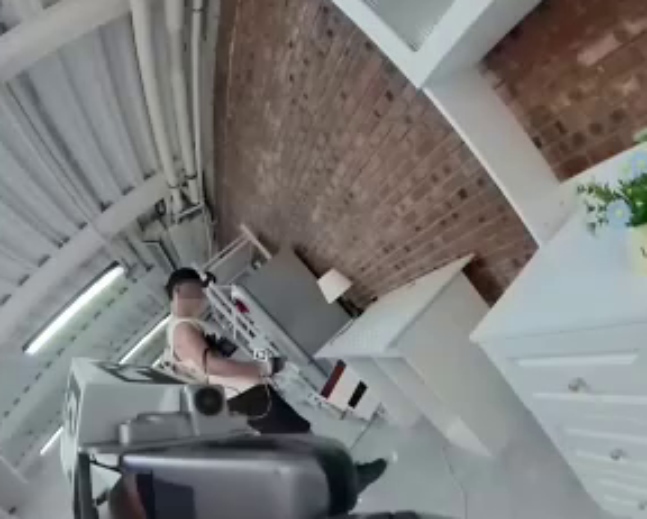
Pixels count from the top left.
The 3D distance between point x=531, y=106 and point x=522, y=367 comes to 79.5 cm.
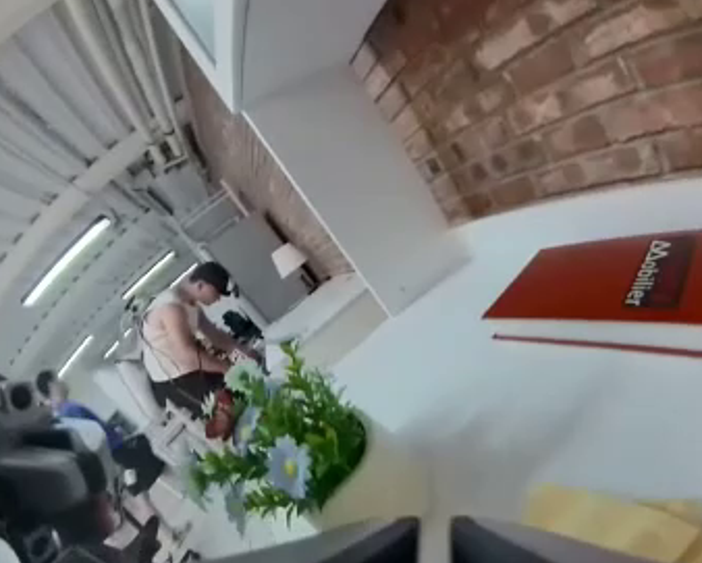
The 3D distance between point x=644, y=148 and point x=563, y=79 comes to 15.3 cm.
